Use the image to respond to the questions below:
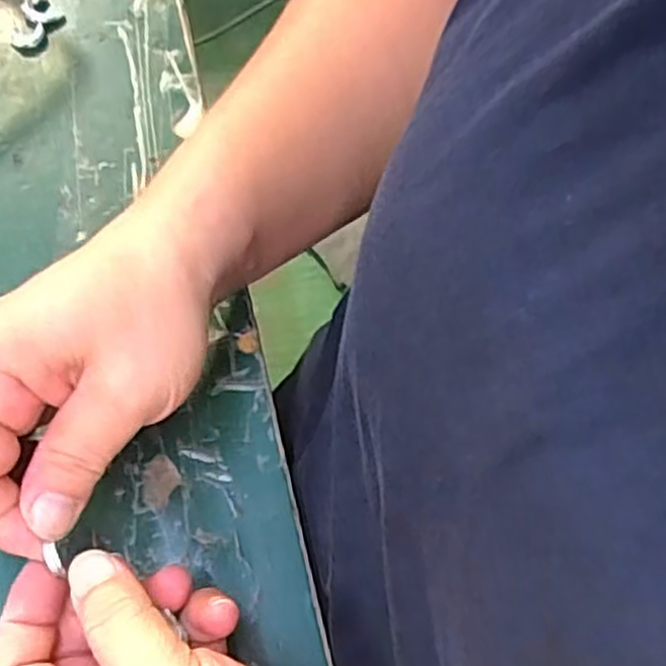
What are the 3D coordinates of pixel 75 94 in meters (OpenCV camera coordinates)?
(-0.120, -0.107, 0.358)

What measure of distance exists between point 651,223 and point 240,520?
0.574ft

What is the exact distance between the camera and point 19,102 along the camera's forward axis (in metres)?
0.352

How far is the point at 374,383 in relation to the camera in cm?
20.4

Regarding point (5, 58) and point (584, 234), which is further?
point (5, 58)

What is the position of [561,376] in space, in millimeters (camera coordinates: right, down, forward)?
(46, 10, 162)

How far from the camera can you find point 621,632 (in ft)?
0.465

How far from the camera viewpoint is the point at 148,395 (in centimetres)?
22.0

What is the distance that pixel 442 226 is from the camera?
0.190 meters

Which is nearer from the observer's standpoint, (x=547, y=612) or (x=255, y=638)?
(x=547, y=612)

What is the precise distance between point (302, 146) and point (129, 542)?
153 mm

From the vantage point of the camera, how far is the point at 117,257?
0.742 ft

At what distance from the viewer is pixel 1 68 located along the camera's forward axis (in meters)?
0.361

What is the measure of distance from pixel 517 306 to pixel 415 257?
3.4cm

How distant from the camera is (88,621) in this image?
0.645ft

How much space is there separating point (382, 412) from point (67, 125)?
0.228 meters

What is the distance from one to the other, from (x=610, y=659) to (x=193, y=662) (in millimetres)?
103

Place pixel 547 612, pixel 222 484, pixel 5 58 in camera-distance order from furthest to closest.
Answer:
pixel 5 58 → pixel 222 484 → pixel 547 612

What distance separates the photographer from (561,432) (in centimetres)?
16.0

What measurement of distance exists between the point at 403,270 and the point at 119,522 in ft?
0.483

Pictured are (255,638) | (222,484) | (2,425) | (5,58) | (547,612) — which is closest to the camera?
(547,612)

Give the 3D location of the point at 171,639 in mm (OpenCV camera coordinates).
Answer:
(-44, 84, 192)
